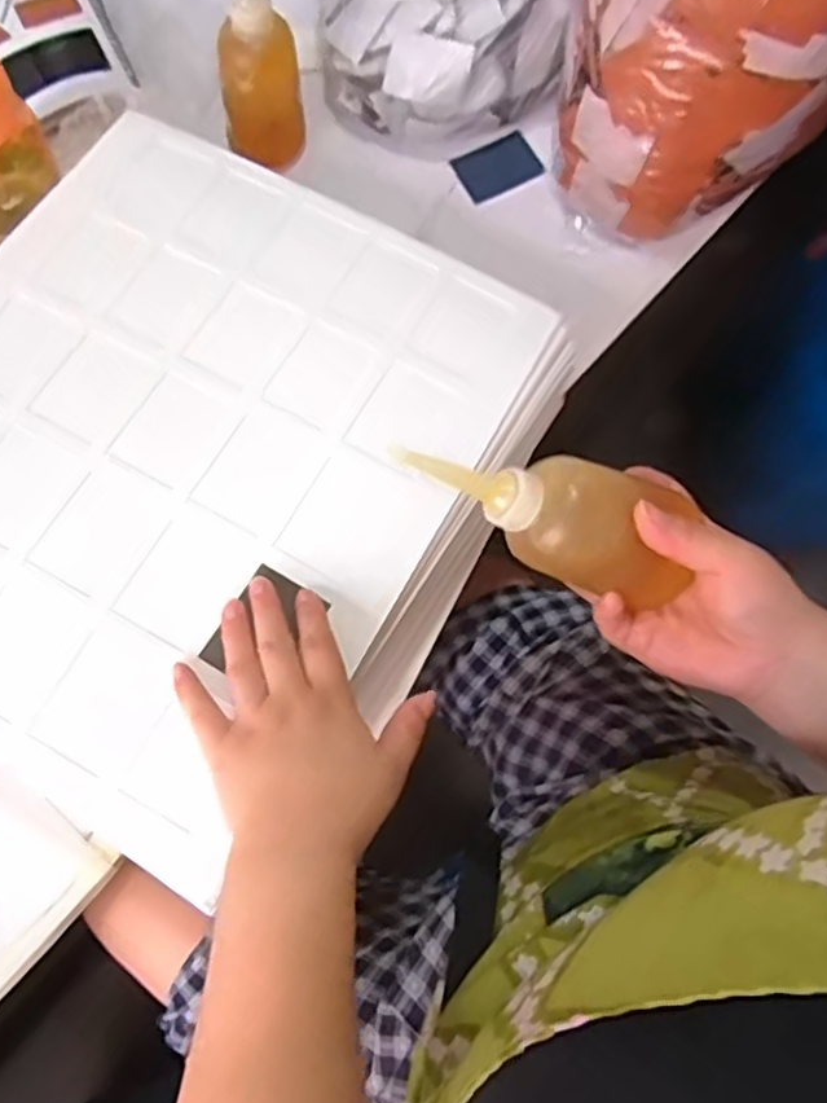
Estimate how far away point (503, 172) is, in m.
0.648
